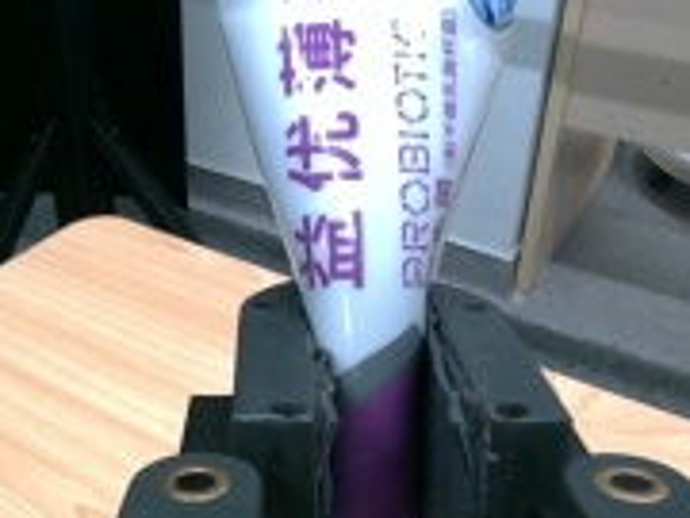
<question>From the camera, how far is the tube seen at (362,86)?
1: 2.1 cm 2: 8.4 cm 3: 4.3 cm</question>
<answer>2</answer>
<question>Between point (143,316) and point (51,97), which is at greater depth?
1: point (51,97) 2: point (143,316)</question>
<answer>1</answer>
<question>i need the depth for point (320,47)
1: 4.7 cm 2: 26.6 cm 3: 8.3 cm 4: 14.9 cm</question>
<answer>3</answer>
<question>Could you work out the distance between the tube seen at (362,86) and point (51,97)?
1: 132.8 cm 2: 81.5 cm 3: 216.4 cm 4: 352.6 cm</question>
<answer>1</answer>
